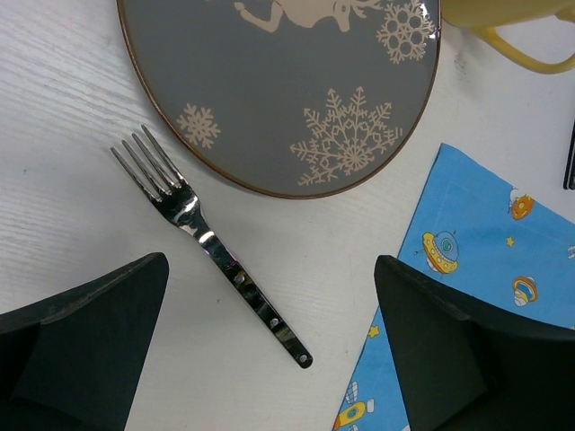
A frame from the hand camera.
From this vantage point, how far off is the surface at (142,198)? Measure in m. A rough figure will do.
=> 0.20
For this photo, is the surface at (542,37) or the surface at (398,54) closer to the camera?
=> surface at (398,54)
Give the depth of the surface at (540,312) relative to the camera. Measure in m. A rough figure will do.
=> 0.43
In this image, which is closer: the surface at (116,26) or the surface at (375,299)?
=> surface at (116,26)
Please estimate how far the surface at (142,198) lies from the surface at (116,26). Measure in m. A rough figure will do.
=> 0.09
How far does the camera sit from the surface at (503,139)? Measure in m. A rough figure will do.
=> 0.34
